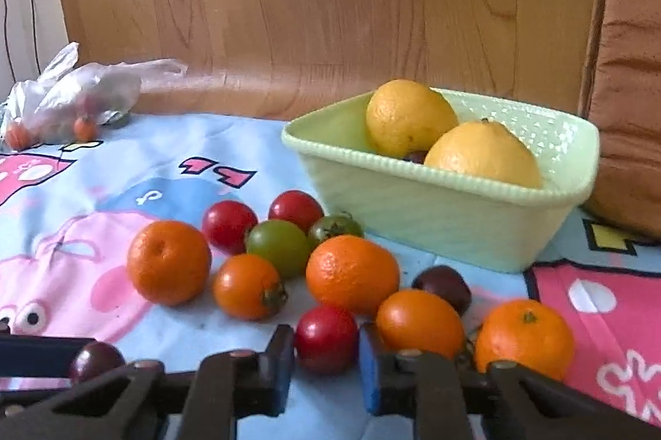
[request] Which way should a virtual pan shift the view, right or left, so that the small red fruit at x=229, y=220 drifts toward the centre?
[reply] Left
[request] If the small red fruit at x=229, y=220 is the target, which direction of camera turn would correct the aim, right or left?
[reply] Left
